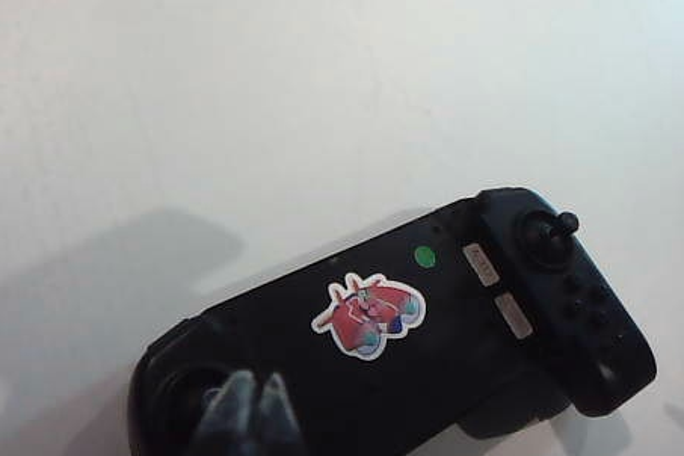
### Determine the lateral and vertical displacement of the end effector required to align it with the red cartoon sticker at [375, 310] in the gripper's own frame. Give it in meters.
Right 0.03 meters / down 0.12 meters.

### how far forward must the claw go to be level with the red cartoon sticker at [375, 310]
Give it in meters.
0.14 meters.

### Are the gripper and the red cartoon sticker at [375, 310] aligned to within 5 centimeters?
no

